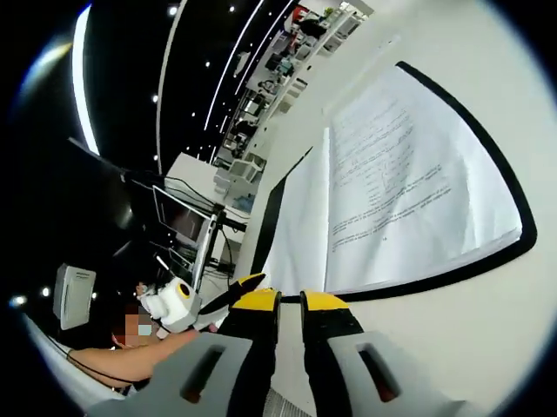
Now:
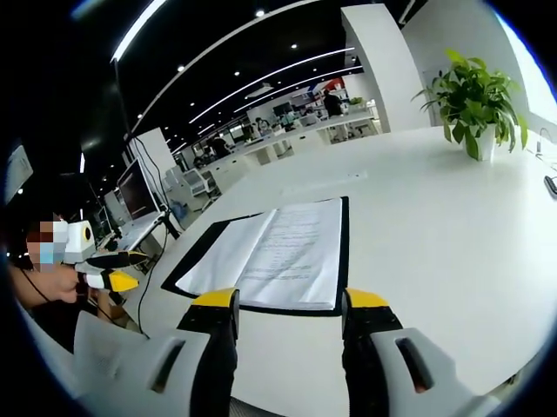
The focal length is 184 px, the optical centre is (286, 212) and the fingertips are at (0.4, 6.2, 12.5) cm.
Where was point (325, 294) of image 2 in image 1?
[502, 210]
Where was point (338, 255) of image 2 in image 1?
[464, 124]
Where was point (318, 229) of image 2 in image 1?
[403, 109]
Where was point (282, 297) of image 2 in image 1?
[422, 254]
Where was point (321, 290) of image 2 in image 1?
[491, 204]
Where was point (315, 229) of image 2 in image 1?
[398, 112]
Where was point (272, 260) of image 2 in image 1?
[366, 191]
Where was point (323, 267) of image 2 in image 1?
[462, 155]
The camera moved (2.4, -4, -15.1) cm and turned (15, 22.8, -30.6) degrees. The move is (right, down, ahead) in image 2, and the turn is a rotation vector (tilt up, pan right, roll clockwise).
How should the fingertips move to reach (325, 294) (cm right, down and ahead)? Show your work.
In image 1: (502, 210)
Lens distortion: too large to triangulate
Depth by eye ≈ 23.1 cm
Right of the camera ≈ 5.3 cm
Down from the camera ≈ 11.2 cm
Offset = (right, down, depth) − fingertips = (5.3, 11.2, 23.1) − (0.4, 6.2, 12.5) = (4.9, 5.0, 10.6) cm
Is that point where the fingertips would close? no
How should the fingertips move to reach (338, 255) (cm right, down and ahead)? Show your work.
In image 1: (464, 124)
Lens distortion: too large to triangulate
Depth by eye ≈ 28.9 cm
Right of the camera ≈ 8.6 cm
Down from the camera ≈ 7.1 cm
Offset = (right, down, depth) − fingertips = (8.6, 7.1, 28.9) − (0.4, 6.2, 12.5) = (8.2, 0.9, 16.4) cm
Is that point where the fingertips would close? no
